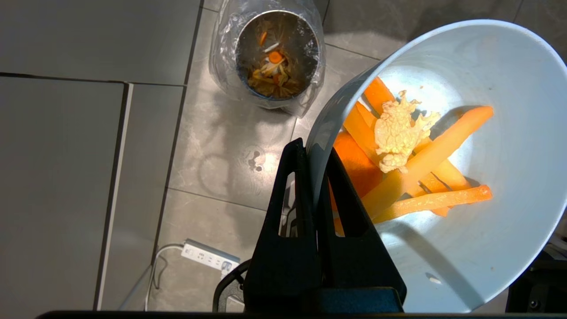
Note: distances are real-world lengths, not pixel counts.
From point <277, 124> to point <206, 220> it is 42.7 cm.
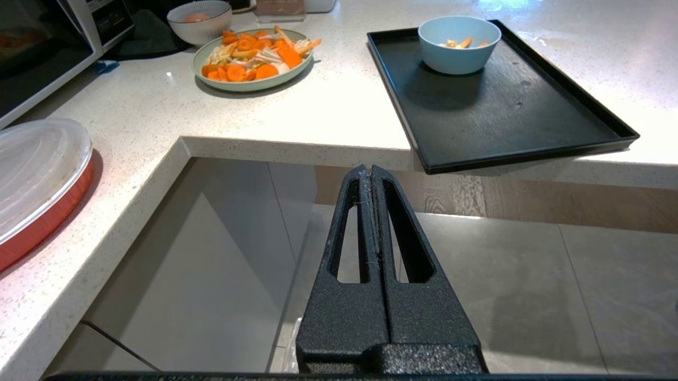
From point <308, 92> to point <634, 335> it is 119.8 cm.
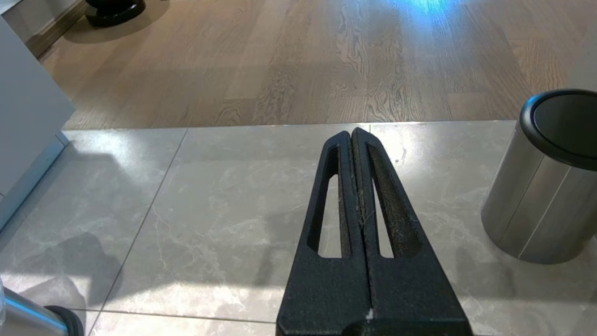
From point <102, 145> to point <288, 92> it is 61.7 cm.
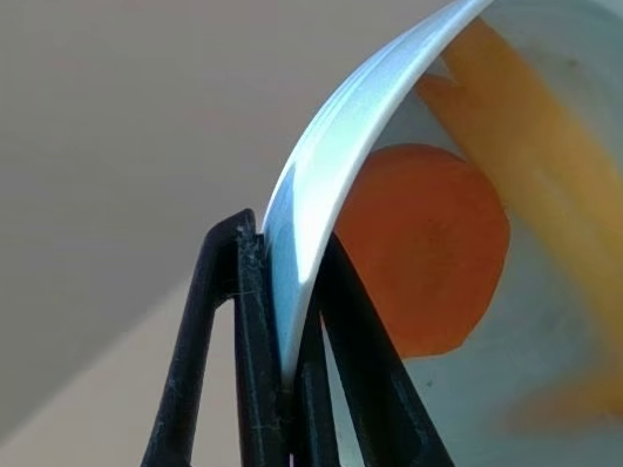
From point <67, 133> to point <122, 161> it is 3.1 cm.
